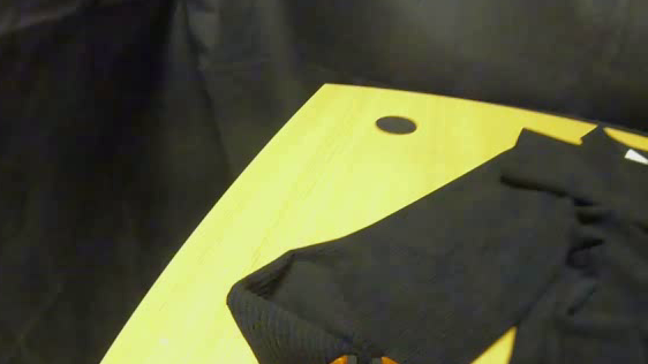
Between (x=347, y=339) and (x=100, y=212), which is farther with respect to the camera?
(x=100, y=212)

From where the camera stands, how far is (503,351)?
0.172 m

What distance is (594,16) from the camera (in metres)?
0.439

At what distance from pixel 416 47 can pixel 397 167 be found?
14.14 inches

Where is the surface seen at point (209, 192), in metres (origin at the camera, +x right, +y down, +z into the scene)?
(-0.249, 0.024, 0.765)

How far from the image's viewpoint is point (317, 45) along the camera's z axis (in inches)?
25.55

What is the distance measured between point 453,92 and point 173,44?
522 millimetres

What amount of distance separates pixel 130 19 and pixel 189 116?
26.3cm

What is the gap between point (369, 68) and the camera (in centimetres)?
64.2

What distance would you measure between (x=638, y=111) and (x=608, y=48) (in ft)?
0.529

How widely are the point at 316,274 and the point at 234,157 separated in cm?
63.7

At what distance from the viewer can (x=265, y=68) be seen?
2.328 ft

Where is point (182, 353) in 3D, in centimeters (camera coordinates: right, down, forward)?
(-8.7, 11.1, 18.2)

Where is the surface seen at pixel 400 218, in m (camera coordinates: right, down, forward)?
(0.060, 0.032, 0.278)

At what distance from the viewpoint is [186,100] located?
66.1 centimetres

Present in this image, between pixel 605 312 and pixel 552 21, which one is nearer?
pixel 605 312

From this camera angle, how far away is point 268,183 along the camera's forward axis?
0.333 m

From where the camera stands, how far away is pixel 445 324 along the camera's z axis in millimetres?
193

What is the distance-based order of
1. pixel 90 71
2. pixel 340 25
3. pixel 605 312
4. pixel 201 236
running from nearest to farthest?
1. pixel 605 312
2. pixel 201 236
3. pixel 90 71
4. pixel 340 25

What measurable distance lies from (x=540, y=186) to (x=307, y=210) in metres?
0.211

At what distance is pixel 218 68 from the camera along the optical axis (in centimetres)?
69.1

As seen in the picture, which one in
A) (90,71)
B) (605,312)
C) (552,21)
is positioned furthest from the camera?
(552,21)

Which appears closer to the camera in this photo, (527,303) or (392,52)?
(527,303)
